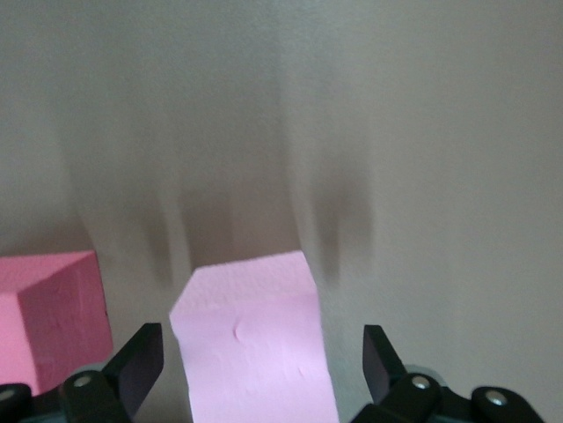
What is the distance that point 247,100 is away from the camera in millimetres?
176

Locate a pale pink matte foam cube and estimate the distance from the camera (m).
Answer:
(251, 345), 0.130 m

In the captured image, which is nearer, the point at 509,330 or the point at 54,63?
the point at 54,63

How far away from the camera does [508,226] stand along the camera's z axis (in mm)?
191

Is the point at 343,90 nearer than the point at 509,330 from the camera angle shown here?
Yes

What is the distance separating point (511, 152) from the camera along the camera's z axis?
0.607ft

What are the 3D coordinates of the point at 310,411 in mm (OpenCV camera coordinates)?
(11, 78, 135)

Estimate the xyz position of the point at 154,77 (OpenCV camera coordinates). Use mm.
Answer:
(-66, -70, 173)

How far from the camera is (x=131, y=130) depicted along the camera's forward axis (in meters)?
0.176

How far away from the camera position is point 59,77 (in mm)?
171

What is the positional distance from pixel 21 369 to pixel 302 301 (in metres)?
0.114

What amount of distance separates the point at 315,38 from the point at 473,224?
13.2cm

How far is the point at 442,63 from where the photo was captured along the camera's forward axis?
17.7cm

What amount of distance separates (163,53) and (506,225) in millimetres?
207

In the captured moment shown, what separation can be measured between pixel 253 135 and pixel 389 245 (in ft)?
0.314

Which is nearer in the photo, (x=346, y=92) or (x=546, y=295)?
(x=346, y=92)

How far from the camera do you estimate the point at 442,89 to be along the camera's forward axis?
0.179 meters

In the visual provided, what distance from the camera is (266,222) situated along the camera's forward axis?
18.6 centimetres
